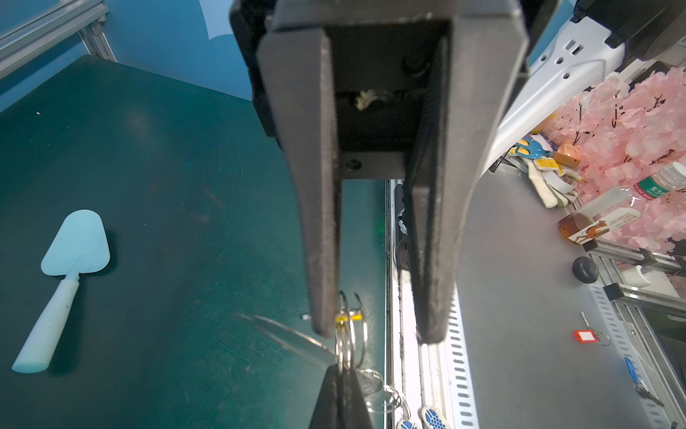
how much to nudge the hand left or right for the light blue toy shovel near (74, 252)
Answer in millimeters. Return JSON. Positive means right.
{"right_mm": -355}
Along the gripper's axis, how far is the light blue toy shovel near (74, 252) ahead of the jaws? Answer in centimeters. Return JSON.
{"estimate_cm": 23.0}
